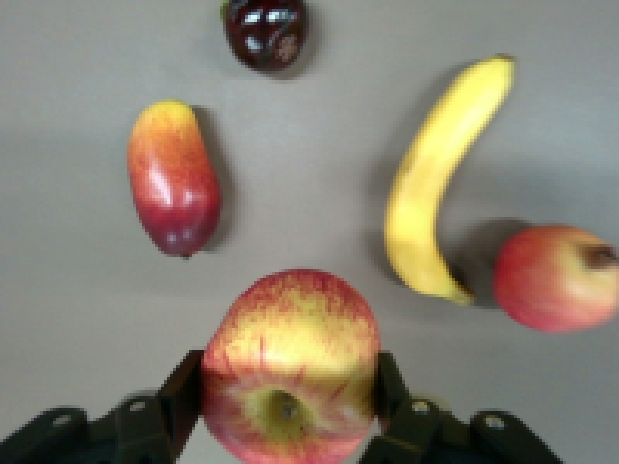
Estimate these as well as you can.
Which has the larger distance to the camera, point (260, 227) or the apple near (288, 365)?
point (260, 227)

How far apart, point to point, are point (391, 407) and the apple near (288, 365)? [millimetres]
~35 mm

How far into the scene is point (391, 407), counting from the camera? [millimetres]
~119 mm

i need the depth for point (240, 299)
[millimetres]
~150 mm

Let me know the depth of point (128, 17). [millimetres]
~302 mm

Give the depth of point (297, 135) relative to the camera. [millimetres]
~311 mm

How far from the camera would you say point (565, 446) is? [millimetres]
~350 mm

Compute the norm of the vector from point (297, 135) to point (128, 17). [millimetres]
~167 mm

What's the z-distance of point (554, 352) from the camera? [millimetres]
~329 mm

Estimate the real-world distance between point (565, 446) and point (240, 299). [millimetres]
~375 mm

